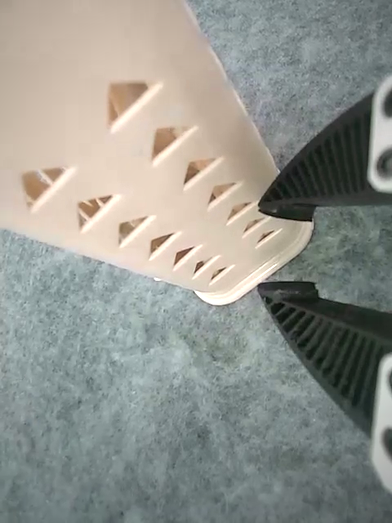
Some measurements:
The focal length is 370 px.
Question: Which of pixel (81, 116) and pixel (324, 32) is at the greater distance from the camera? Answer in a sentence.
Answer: Of pixel (81, 116) and pixel (324, 32), the one sitting further away is pixel (324, 32).

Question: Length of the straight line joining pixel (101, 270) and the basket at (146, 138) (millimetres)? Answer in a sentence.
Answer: The basket at (146, 138) lies at a distance from pixel (101, 270) of about 143 millimetres.

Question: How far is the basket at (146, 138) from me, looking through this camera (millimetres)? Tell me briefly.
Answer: The depth at the basket at (146, 138) is 87 millimetres.

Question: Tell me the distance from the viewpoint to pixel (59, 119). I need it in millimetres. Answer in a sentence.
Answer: In this image, the depth of pixel (59, 119) is roughly 73 millimetres.

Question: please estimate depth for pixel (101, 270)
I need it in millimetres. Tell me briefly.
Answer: The camera is separated from pixel (101, 270) by 220 millimetres.

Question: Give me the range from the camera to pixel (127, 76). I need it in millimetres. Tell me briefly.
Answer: The photo places pixel (127, 76) at a depth of 74 millimetres.

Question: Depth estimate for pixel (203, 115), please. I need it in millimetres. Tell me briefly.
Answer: The camera sees pixel (203, 115) at a depth of 90 millimetres.

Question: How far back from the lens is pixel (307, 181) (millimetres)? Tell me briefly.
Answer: The depth at pixel (307, 181) is 102 millimetres.

